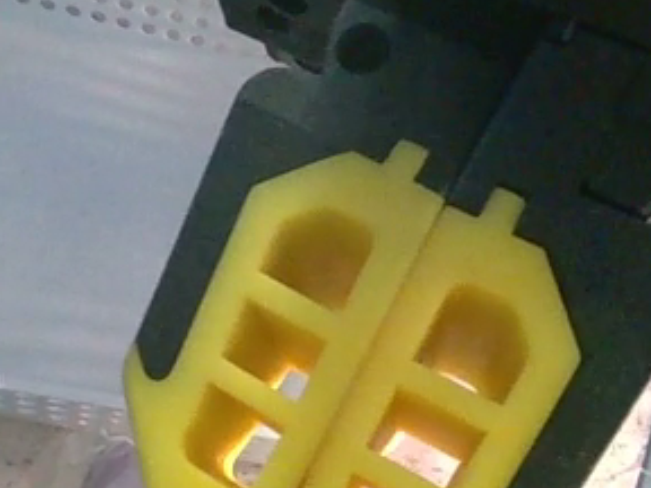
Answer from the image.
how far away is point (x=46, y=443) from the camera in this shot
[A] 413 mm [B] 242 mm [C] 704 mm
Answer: A
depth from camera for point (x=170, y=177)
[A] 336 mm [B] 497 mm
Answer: B
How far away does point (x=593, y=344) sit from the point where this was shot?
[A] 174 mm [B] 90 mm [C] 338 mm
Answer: B
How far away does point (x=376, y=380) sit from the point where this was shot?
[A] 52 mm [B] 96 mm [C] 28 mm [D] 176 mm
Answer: B
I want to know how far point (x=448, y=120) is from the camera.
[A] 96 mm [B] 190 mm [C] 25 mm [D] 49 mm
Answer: A
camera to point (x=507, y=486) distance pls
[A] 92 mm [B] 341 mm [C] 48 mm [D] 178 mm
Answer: A
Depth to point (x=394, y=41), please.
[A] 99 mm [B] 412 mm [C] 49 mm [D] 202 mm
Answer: A
